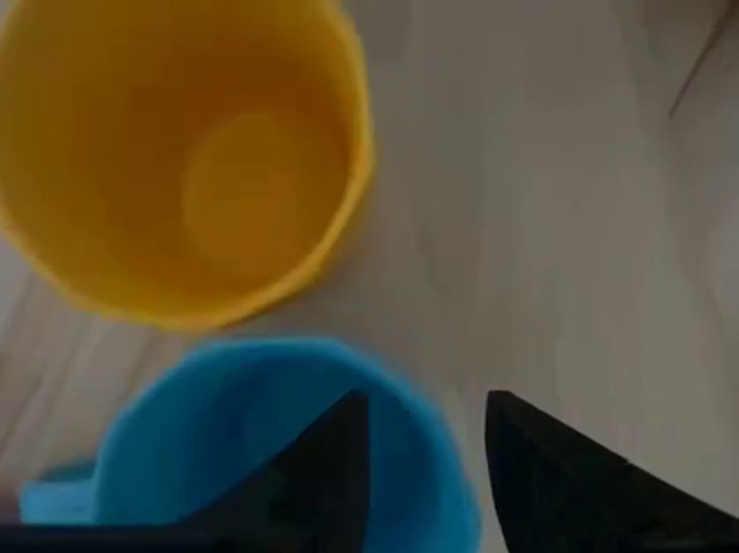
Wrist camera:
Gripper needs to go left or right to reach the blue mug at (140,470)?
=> left
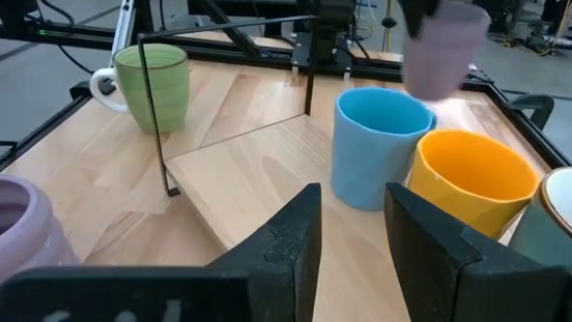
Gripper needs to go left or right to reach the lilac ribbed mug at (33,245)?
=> left
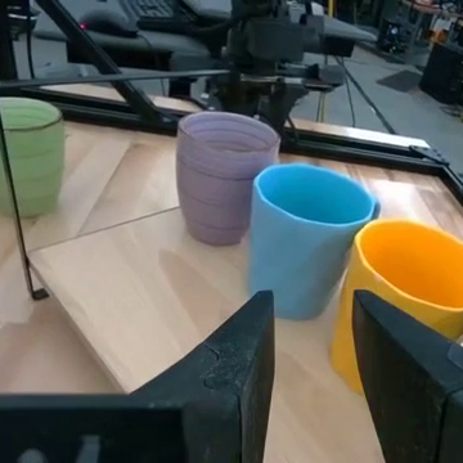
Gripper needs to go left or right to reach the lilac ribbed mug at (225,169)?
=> left
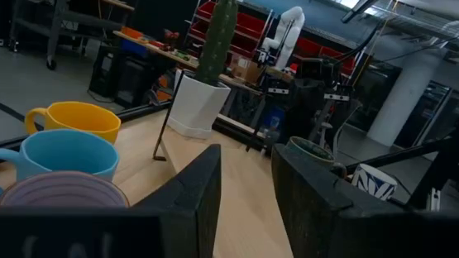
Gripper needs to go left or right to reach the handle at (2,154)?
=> left
